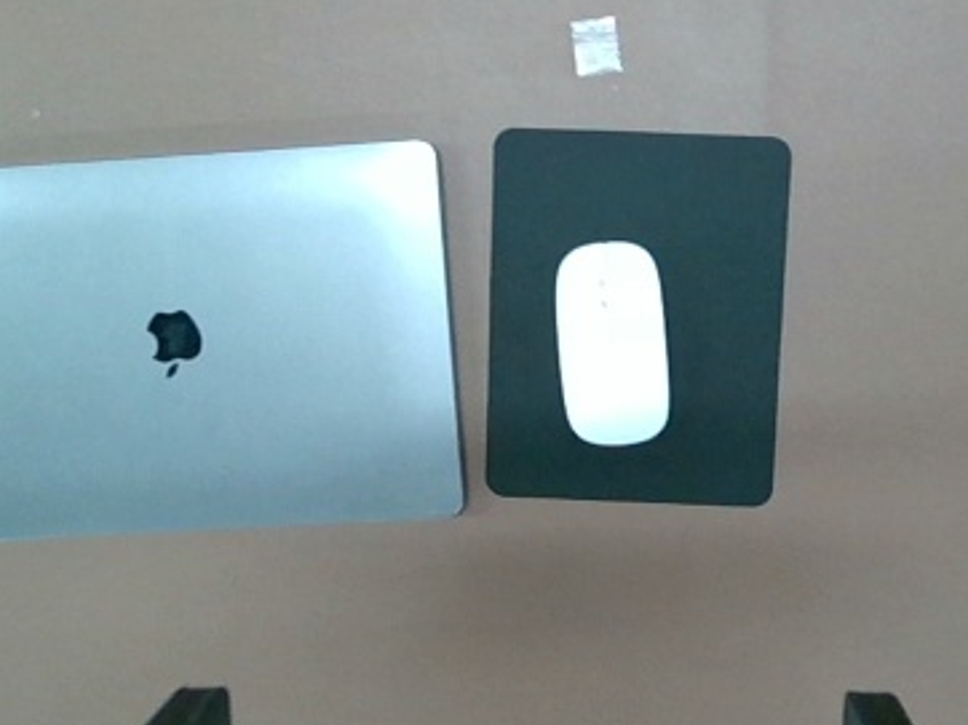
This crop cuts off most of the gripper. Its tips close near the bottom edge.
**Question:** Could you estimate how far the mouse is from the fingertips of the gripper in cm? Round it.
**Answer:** about 40cm

